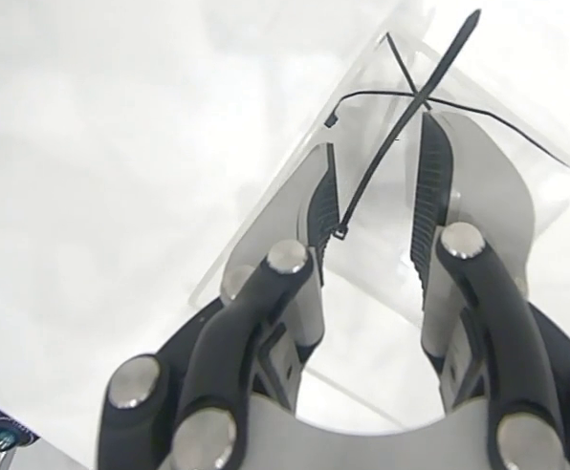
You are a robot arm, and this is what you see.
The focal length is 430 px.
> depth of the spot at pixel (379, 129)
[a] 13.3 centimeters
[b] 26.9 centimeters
[a]
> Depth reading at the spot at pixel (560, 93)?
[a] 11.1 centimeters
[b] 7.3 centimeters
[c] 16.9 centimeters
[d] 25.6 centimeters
[a]
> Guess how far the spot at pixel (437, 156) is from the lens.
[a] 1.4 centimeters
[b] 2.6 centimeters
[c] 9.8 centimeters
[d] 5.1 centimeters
[c]
